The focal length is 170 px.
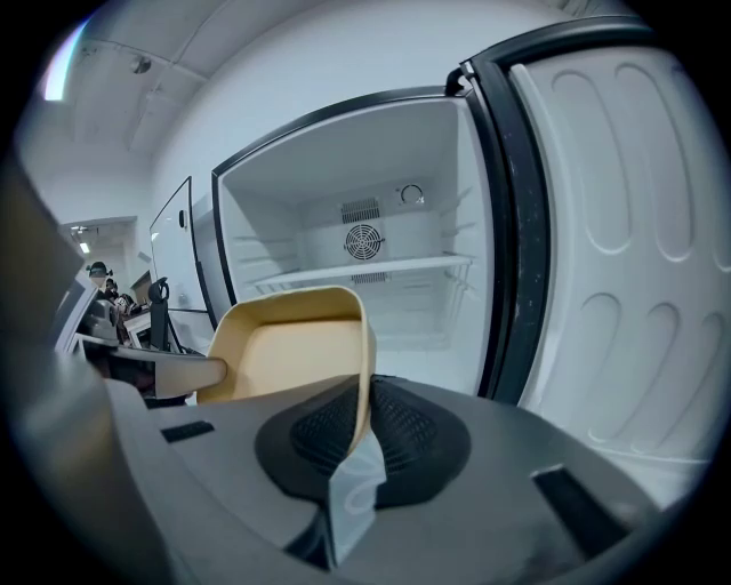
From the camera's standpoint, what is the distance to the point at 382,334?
454 millimetres

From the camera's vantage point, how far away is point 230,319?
0.507ft

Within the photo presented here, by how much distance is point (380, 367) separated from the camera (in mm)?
348

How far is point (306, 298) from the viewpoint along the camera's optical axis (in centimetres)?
15.2

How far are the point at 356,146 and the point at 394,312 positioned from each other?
35.5 centimetres

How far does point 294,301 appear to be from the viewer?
155 millimetres

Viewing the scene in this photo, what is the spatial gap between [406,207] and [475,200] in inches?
8.24

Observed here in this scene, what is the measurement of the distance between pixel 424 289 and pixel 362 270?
8.44 inches

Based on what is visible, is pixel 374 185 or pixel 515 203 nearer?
pixel 515 203

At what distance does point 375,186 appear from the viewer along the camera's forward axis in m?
0.353

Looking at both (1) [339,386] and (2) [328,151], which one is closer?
(1) [339,386]

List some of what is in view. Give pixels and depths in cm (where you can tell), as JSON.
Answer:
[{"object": "small round fan grille", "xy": [363, 241], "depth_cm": 38.7}, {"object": "open door", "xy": [623, 229]}]

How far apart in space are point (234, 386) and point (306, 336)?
0.337ft

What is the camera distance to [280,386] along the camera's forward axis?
14.0 centimetres

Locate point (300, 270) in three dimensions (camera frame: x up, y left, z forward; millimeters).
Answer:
(53, 171, 430)

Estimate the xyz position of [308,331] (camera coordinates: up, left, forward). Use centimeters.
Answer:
(-3.9, 5.5, 15.7)

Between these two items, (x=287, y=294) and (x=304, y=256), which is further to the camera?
(x=304, y=256)

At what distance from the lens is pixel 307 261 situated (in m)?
0.436
